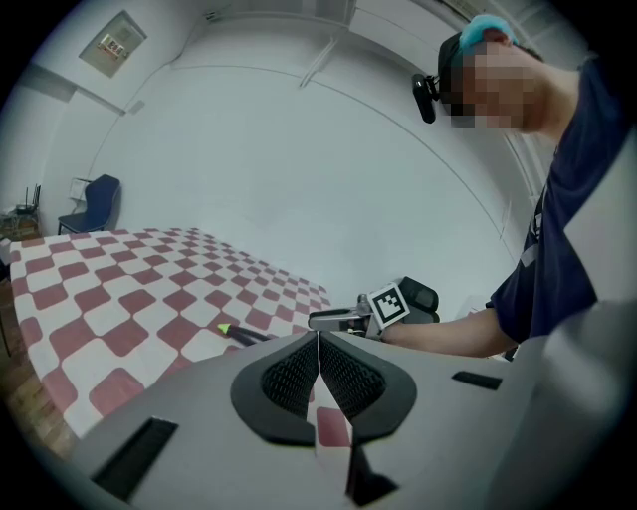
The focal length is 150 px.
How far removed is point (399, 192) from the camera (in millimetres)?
922

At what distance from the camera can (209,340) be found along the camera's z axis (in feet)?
0.844

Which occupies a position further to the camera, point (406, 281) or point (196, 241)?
point (406, 281)

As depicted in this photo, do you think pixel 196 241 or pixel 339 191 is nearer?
pixel 196 241

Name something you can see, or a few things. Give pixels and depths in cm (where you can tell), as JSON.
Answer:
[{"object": "eggplant", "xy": [249, 335], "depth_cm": 30.3}, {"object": "blue chair", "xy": [98, 200]}]

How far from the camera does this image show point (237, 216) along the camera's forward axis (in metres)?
0.886

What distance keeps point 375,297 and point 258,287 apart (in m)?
0.496

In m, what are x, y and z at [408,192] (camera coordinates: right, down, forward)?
(0.644, -0.444, 0.926)

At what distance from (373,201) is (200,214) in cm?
117.7

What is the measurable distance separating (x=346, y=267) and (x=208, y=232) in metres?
0.972

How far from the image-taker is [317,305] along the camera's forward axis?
695 millimetres

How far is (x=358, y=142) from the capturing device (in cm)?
85.3

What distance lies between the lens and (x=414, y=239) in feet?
3.226

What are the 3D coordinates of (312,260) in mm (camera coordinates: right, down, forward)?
(-37, 34, 961)

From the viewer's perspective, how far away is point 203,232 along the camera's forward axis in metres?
0.875

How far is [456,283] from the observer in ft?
3.577

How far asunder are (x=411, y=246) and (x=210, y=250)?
127.9cm
